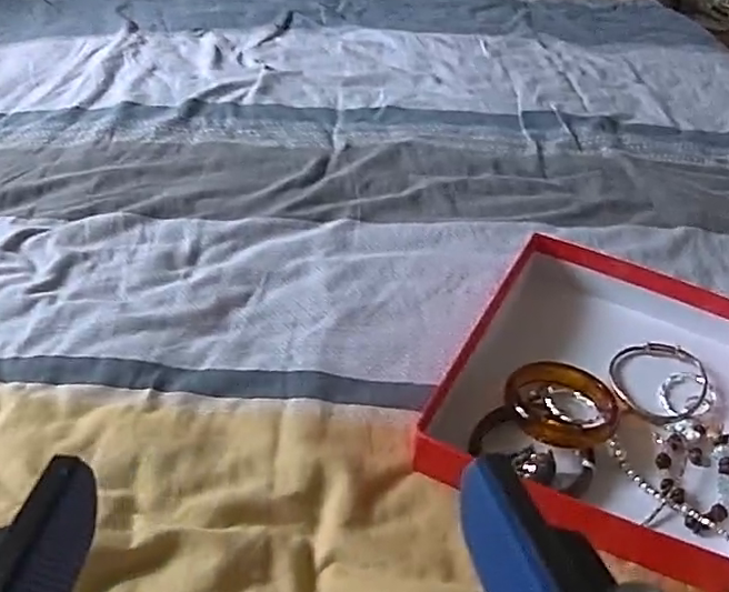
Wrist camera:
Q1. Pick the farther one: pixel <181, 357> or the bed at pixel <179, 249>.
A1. My answer is the bed at pixel <179, 249>.

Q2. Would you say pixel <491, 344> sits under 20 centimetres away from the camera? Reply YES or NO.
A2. NO

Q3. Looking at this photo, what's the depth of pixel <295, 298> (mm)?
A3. Maybe 500 millimetres.

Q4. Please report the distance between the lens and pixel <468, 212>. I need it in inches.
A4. 23.4 inches from the camera.

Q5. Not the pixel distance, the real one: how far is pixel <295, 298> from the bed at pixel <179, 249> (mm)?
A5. Somewhere around 117 millimetres.

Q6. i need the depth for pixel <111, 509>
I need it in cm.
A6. Maybe 33.8 centimetres.

